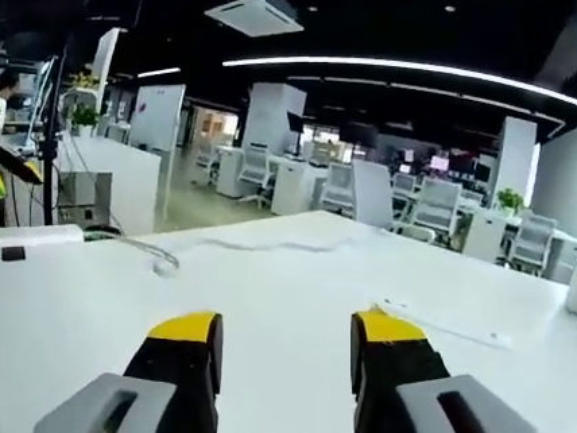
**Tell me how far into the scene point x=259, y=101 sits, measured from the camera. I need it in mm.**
4586 millimeters

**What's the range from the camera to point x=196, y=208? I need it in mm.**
3463 millimeters

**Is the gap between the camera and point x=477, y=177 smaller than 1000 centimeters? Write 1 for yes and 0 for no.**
1

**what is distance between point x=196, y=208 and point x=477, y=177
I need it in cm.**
482.4 centimeters

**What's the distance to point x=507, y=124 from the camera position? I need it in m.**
3.931 meters

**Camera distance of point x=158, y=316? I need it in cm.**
33.8 centimeters

